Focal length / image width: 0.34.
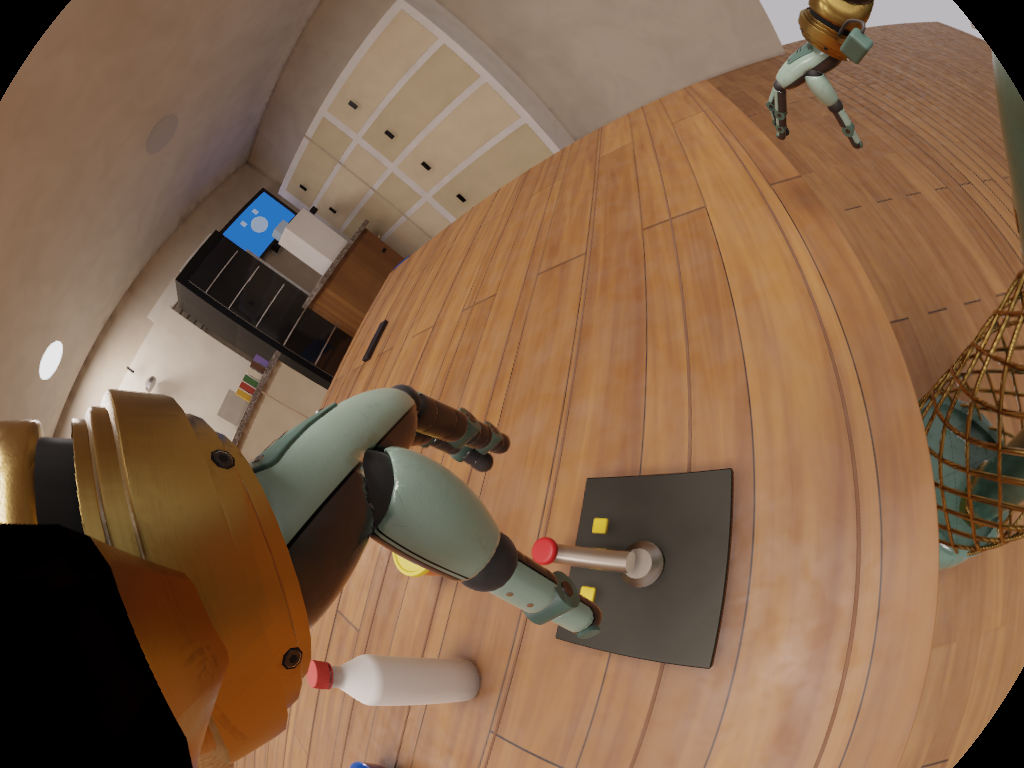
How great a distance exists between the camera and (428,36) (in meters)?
1.93

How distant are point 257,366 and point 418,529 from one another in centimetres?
380.0

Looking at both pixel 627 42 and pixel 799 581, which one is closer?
pixel 799 581

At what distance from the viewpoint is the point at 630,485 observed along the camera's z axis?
0.33 meters

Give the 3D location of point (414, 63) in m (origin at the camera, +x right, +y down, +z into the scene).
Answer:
(-0.887, -2.916, 2.180)

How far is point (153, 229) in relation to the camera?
2.42 metres

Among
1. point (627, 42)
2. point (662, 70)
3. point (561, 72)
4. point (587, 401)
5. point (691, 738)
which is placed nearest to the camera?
point (691, 738)

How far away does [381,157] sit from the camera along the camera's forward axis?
124.99 inches

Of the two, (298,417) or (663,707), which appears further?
(298,417)

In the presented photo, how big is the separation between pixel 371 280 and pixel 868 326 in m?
4.19

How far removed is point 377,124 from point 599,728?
4.25 m

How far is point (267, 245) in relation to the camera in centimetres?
400.8

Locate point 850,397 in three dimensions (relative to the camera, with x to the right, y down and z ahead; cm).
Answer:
(31.0, 1.2, 21.7)

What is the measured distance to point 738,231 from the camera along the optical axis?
39.5cm

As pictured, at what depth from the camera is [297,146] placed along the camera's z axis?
363.4cm

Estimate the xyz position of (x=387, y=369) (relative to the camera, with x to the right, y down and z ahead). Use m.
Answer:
(-0.380, -0.044, 1.031)

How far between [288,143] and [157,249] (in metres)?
2.43

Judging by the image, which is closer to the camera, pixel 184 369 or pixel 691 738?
pixel 691 738

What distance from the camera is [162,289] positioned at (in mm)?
2888

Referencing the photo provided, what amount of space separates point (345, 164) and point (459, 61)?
189.4 cm

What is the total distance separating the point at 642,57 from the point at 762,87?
1248 mm

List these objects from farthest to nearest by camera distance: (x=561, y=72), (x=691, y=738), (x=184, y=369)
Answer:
(x=184, y=369)
(x=561, y=72)
(x=691, y=738)

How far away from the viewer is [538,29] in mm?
2152
